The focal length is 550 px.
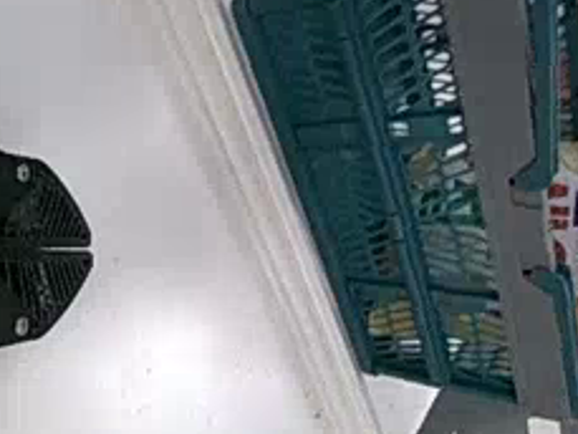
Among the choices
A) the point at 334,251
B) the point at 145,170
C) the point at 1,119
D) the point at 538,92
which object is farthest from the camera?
the point at 334,251

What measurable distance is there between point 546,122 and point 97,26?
0.684 ft

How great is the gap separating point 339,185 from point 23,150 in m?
0.19

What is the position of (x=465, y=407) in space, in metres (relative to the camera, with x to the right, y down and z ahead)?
(0.843, 0.918, 2.628)

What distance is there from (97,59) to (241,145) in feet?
0.27

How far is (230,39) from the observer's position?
0.866ft

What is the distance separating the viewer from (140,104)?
0.891ft

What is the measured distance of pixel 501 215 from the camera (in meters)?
0.29

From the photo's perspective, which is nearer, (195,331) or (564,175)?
(195,331)

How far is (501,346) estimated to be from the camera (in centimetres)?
35.3

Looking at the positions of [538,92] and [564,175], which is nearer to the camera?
[538,92]

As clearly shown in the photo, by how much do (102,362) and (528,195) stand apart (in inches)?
8.82

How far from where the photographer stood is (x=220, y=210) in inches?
12.42

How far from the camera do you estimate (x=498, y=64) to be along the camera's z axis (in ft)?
0.82

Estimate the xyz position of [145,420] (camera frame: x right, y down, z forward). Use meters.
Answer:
(-0.075, 0.106, 0.277)

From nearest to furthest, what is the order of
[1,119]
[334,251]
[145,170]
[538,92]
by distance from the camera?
[1,119], [538,92], [145,170], [334,251]

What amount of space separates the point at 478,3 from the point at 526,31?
23 millimetres

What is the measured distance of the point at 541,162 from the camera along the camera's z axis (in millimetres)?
264

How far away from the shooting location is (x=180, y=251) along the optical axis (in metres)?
0.29

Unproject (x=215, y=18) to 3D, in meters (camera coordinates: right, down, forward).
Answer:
(-0.035, -0.092, 0.259)

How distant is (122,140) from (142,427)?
0.15 m

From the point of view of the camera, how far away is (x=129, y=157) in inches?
10.54

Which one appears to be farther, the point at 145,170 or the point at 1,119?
the point at 145,170
